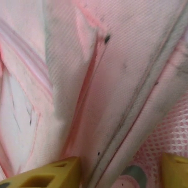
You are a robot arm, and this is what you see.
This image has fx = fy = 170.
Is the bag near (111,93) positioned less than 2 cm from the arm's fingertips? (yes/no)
No.
